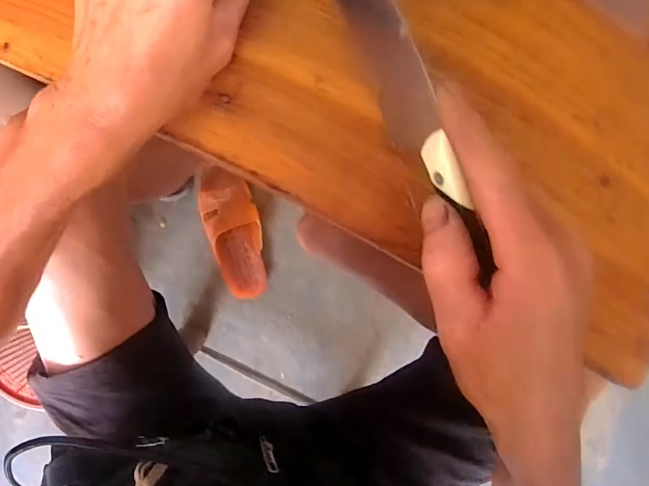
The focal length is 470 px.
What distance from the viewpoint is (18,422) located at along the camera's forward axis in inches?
32.48

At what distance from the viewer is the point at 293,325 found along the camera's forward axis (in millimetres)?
898

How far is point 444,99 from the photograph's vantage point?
18.8cm

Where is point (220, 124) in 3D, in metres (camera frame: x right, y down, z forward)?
(-0.052, -0.061, 0.231)

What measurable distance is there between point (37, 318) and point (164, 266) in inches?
21.87

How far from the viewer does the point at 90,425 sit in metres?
0.37

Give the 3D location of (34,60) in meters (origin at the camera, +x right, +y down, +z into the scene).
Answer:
(-0.158, -0.104, 0.211)

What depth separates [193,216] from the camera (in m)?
0.85

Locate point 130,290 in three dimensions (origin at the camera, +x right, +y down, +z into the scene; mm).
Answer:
(-159, 41, 364)

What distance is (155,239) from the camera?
871mm

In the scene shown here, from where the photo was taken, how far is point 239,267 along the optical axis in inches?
33.94

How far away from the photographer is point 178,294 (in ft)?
2.86

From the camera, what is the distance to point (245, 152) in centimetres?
23.2
